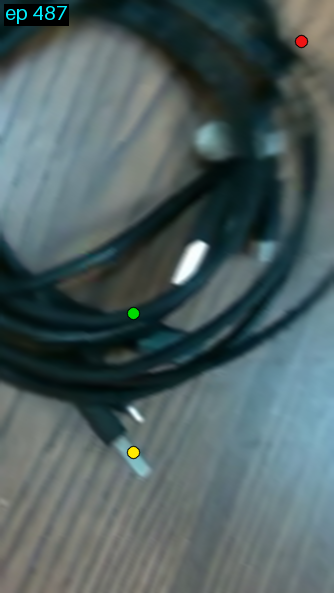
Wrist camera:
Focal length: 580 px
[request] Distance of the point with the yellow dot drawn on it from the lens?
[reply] The photo places the point with the yellow dot drawn on it at a depth of 18cm.
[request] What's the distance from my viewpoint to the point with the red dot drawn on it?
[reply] Relative to the camera, the point with the red dot drawn on it sits at a depth of 20cm.
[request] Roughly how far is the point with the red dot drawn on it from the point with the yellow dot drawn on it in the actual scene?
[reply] distance from the point with the red dot drawn on it to the point with the yellow dot drawn on it is roughly 15cm
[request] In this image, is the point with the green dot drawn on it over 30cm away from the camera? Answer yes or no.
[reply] no
